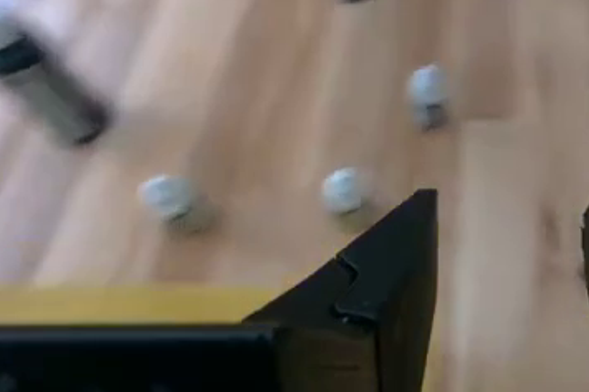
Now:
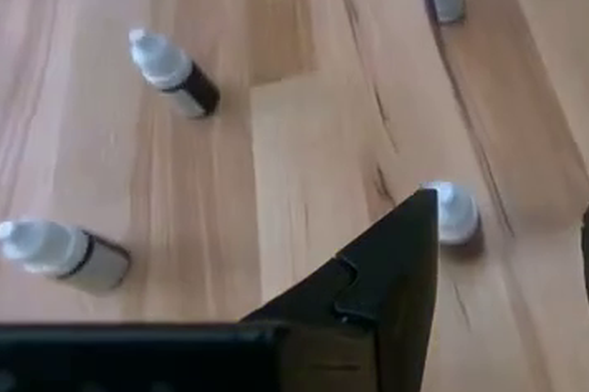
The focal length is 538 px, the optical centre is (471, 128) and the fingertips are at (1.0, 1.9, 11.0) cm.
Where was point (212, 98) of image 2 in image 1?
[439, 120]
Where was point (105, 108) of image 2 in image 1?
[362, 102]
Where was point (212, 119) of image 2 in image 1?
[436, 135]
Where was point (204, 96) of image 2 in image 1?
[434, 117]
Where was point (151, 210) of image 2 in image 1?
[386, 187]
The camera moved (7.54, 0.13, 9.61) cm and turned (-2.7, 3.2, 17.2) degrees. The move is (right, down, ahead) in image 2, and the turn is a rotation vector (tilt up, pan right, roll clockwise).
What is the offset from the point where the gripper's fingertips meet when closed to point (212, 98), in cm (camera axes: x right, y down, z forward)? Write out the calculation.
In image 1: (439, 120)
Lens distortion: small
With the camera's turn undone = (439, 120) rotated by (2.7, -3.2, -17.2) degrees = (404, 109)
Shift in x = 404 - 212 = 192 px
Pixels from centre = 404 - 471 = -67 px
Depth = (focal length * move right - pixels from centre * move ahead) / shift = (538 * 7.54 - (-67) * 9.61) / 192 = (4056.52 - (-643.87)) / 192 = 4700.39 / 192 = 24.5 cm
Right of the camera = (x - centre x) * depth / focal length = (212 - 471) * 24.5 / 538 = -11.8 cm
Down from the camera = (y - centre y) * depth / focal length = (98 - 128) * 24.5 / 538 = -1.4 cm
Offset = (right, down, depth) - fingertips = (-11.8, -1.4, 24.5) - (1.0, 1.9, 11.0) = (-12.8, -3.3, 13.5) cm
Between the fingers? no
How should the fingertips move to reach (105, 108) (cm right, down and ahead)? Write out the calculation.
In image 1: (362, 102)
Lens distortion: small
With the camera's turn undone = (362, 102) rotated by (2.7, -3.2, -17.2) degrees = (324, 115)
Shift in x = 324 - 105 = 219 px
Pixels from centre = 324 - 471 = -147 px
Depth = (focal length * move right - pixels from centre * move ahead) / shift = (538 * 7.54 - (-147) * 9.61) / 219 = (4056.52 - (-1412.67)) / 219 = 5469.19 / 219 = 25.0 cm
Right of the camera ≈ -17.2 cm
Down from the camera ≈ -0.9 cm
Offset = (right, down, depth) - fingertips = (-17.2, -0.9, 25.0) - (1.0, 1.9, 11.0) = (-18.2, -2.8, 14.0) cm
Between the fingers? no
